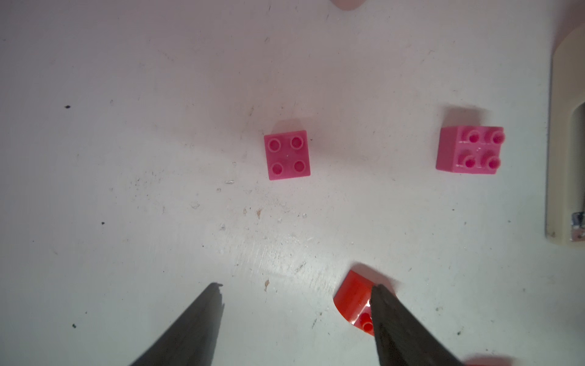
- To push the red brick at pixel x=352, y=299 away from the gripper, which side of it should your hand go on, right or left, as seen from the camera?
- left
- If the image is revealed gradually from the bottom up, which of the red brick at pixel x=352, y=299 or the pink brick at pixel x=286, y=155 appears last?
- the pink brick
